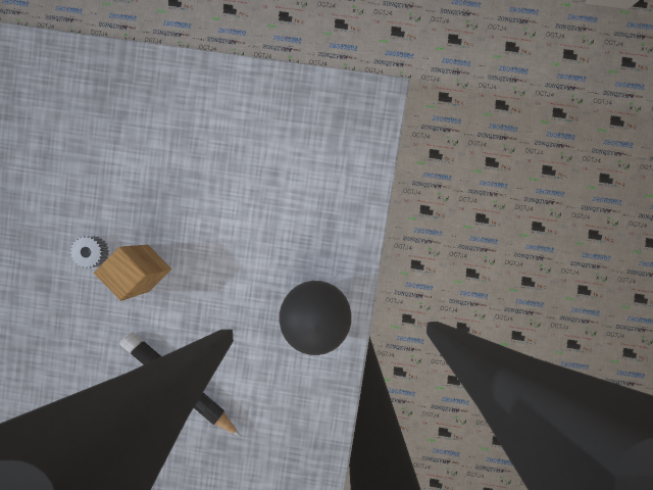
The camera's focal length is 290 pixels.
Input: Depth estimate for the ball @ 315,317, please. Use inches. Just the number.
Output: 7.9
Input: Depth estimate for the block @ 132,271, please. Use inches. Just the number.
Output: 8.8
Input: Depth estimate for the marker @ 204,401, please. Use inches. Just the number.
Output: 10.0
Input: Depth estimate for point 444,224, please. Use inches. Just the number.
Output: 40.6
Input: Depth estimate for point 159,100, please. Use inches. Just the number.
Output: 10.0
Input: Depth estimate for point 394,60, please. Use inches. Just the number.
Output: 39.8
